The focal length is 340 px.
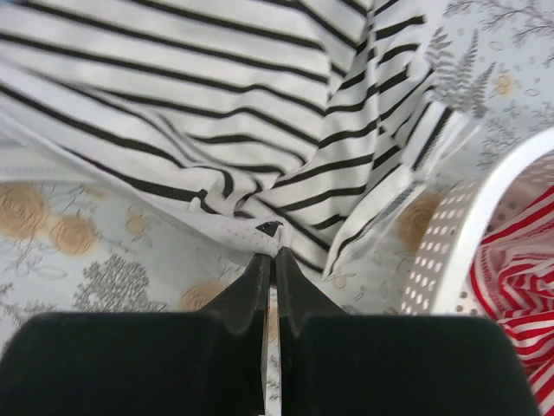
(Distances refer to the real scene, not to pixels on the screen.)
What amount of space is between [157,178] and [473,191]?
17.4 cm

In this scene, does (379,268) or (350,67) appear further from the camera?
(379,268)

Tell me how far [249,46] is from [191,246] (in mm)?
137

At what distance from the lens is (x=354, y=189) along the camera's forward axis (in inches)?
8.75

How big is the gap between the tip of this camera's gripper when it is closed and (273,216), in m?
0.087

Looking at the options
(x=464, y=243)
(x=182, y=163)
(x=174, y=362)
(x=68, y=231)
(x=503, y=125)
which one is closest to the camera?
(x=174, y=362)

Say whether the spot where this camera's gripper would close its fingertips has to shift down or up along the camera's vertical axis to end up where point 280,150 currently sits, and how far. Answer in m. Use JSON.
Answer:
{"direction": "up", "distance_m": 0.058}

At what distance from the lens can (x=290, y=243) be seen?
9.51 inches

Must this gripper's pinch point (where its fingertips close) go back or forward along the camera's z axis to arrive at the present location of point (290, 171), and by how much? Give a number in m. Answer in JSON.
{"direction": "forward", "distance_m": 0.070}

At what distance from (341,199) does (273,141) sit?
6.1cm

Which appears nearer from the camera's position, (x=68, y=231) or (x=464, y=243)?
(x=464, y=243)

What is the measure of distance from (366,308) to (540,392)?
111mm

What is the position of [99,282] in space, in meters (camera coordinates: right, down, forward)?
(-0.125, 0.049, 0.237)

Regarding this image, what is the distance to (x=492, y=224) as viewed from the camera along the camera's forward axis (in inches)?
9.96

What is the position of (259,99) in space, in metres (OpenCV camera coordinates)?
(-0.011, -0.069, 0.209)

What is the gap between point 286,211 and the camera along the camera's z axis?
236 mm

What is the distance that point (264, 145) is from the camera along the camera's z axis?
211 mm

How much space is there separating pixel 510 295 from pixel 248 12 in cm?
26.0

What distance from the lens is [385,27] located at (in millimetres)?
202

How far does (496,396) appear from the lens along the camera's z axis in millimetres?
29

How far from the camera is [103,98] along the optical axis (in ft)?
0.655

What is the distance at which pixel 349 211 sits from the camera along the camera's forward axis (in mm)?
227

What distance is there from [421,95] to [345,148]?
5.9 cm

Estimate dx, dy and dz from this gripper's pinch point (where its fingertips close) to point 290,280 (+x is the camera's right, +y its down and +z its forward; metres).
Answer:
(0.005, 0.001, -0.047)

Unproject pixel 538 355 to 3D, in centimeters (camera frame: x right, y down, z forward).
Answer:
(17.1, 9.4, 22.0)

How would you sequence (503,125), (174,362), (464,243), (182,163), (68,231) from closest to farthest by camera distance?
1. (174,362)
2. (464,243)
3. (182,163)
4. (68,231)
5. (503,125)
